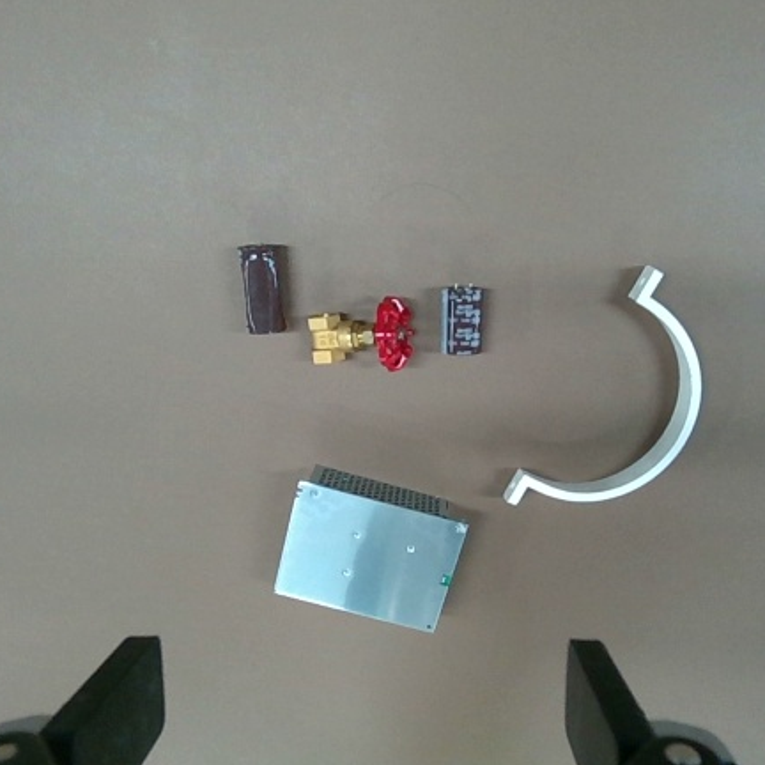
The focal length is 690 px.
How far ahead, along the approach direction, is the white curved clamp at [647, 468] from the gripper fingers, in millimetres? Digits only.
347
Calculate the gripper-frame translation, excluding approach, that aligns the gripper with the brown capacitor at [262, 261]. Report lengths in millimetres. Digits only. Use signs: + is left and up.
+91, +143
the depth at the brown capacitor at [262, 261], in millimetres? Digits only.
477
